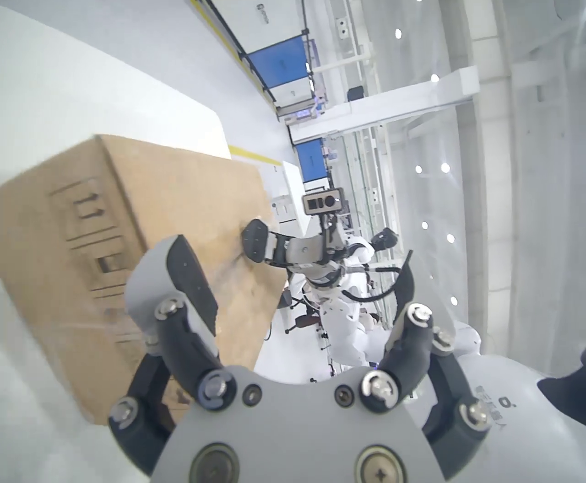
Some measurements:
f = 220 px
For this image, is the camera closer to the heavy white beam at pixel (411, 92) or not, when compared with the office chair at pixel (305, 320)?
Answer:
no
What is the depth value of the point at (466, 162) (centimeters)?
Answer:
about 424.3 centimeters
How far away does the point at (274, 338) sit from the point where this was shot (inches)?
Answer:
about 98.6 inches
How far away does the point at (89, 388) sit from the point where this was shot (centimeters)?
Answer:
about 17.9 centimeters
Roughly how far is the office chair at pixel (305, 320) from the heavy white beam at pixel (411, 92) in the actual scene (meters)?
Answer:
about 4.804 meters
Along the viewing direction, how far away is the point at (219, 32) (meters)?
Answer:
about 2.566 meters
